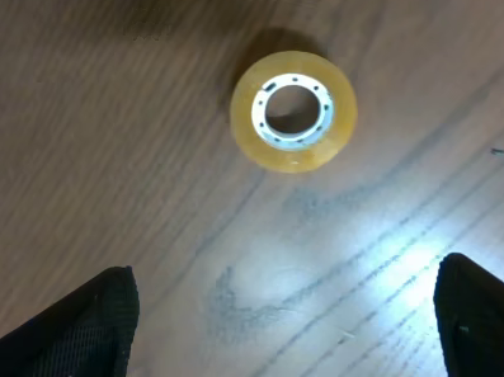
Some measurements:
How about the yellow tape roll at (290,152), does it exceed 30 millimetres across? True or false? true
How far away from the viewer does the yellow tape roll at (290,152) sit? 18.5 centimetres
